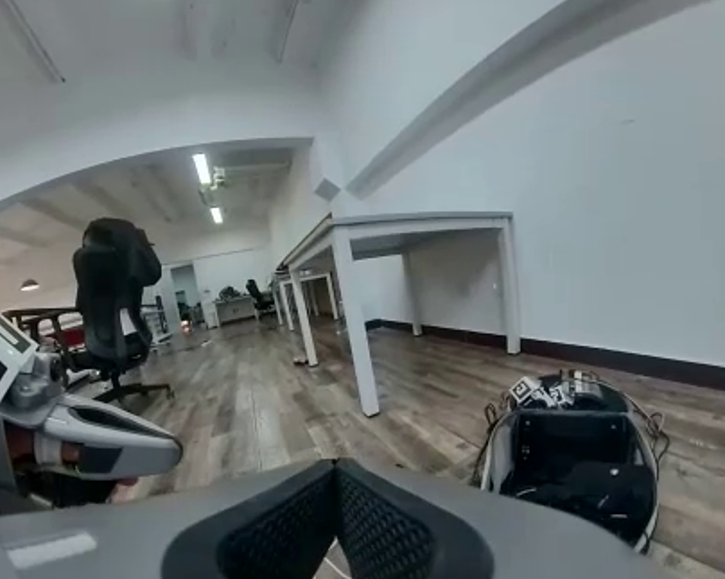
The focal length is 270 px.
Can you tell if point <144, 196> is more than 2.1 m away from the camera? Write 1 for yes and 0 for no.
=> 1
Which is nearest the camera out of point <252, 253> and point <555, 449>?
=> point <555, 449>
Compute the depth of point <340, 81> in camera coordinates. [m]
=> 2.36
